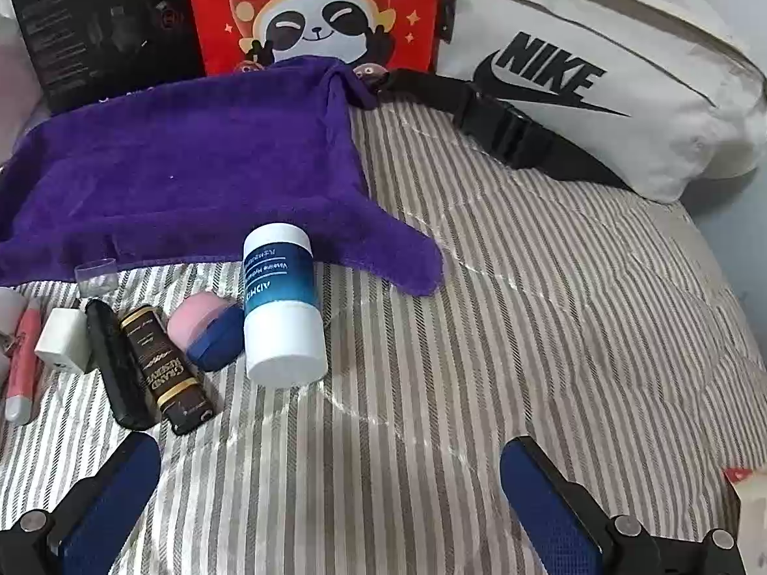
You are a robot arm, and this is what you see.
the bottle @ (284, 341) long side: 8 cm.
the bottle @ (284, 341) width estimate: 3 cm.
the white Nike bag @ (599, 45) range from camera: 20 cm.
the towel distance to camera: 28 cm.
